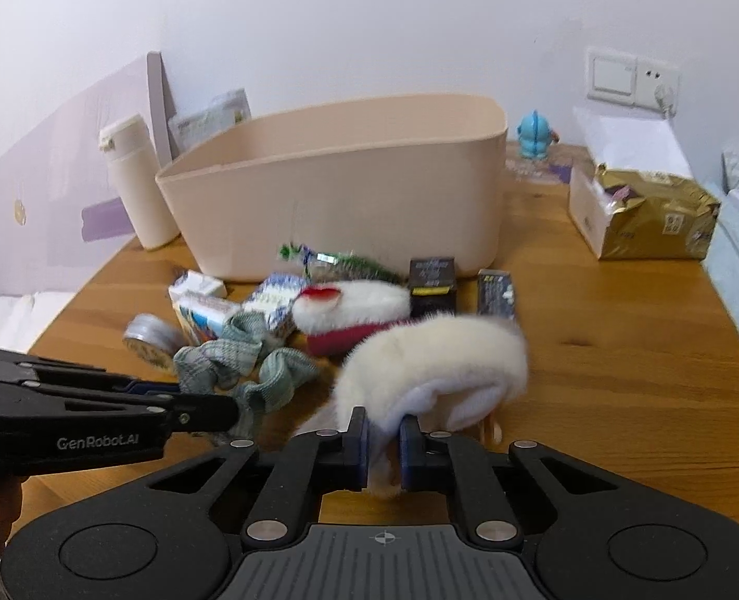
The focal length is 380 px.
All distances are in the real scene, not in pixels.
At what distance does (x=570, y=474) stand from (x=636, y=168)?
345 millimetres

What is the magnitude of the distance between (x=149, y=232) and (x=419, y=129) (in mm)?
359

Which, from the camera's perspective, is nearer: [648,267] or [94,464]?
[94,464]

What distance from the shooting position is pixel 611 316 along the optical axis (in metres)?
0.25

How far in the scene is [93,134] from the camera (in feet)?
2.24

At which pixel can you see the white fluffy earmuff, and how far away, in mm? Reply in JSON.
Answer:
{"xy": [435, 363], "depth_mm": 132}

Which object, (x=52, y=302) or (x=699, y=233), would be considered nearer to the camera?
(x=699, y=233)

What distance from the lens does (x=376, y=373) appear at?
0.14 metres

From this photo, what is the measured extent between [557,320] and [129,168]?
482 mm

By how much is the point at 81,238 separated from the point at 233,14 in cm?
70.6

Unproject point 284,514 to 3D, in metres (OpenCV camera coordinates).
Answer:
(-0.015, 0.037, 0.059)

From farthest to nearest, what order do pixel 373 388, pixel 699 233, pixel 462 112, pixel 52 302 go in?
pixel 52 302, pixel 462 112, pixel 699 233, pixel 373 388

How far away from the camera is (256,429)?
7.70 inches

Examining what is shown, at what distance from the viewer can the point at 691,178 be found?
0.27 metres

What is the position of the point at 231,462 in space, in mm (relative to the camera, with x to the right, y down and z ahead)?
(-31, 36, 78)

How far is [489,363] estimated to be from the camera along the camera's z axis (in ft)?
0.44

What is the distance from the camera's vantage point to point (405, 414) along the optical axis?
0.415 feet

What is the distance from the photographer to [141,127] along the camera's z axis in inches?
15.22
